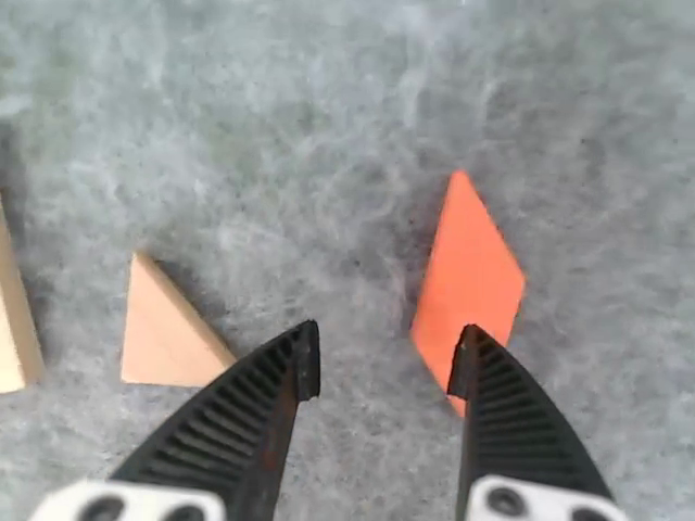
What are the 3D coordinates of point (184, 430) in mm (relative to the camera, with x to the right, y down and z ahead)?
(-32, 31, 89)

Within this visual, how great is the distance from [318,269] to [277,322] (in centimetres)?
2.0

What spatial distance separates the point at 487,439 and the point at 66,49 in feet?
0.447

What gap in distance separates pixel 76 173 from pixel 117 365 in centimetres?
5.6

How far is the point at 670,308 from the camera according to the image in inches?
5.91

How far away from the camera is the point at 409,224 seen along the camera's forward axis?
0.140 metres

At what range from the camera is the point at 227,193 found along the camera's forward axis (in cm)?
13.5

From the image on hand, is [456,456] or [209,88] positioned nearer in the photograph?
[209,88]

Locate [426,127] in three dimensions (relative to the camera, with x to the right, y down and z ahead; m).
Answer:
(0.019, -0.037, 0.135)

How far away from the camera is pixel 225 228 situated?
0.451ft

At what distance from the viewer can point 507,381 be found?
0.104 m

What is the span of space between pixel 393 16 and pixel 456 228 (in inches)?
2.30

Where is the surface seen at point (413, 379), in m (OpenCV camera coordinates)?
(0.017, 0.036, 0.150)

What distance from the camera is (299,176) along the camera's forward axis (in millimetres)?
136

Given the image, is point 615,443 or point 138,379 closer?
point 138,379

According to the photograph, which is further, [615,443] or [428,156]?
[615,443]

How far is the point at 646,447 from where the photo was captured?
16.0 cm

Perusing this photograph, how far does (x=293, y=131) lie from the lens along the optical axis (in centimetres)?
13.3

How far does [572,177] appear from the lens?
140 mm

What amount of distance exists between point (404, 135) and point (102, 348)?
106 mm

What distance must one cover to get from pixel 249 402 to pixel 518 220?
9.0 cm
